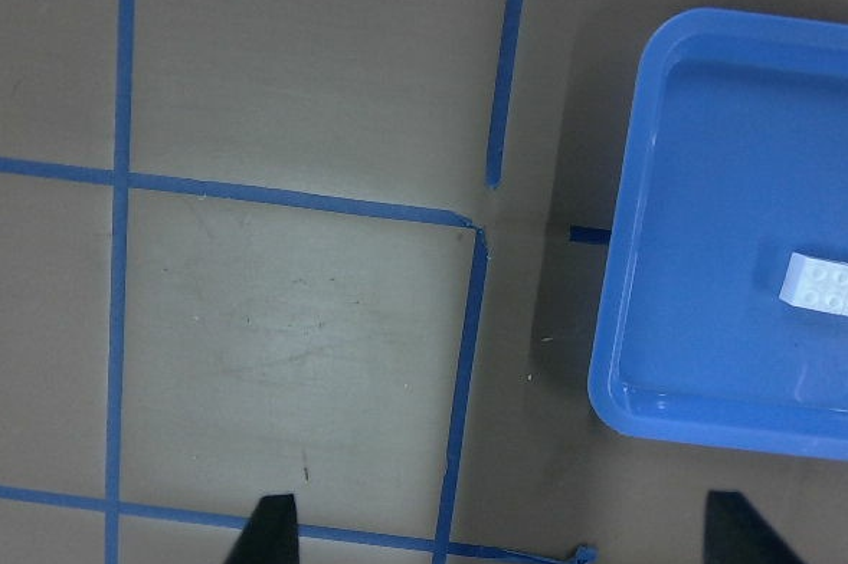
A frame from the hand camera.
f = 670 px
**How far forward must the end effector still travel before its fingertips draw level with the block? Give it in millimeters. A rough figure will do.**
263

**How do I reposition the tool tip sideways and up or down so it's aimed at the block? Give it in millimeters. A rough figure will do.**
right 227, up 13

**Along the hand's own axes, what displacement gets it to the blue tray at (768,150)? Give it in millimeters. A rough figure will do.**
right 188, up 99, forward 275

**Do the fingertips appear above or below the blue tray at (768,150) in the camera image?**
below

